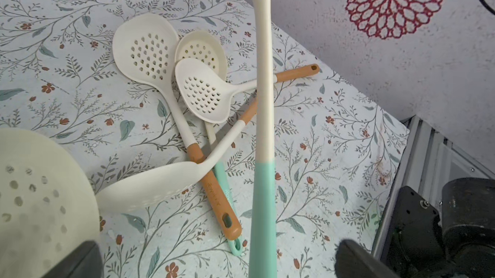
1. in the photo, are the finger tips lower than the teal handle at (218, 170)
yes
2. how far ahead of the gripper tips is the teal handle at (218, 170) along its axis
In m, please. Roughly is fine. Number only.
0.21
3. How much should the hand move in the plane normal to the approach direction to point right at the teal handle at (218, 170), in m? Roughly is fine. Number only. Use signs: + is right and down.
[-0.01, 0.13]
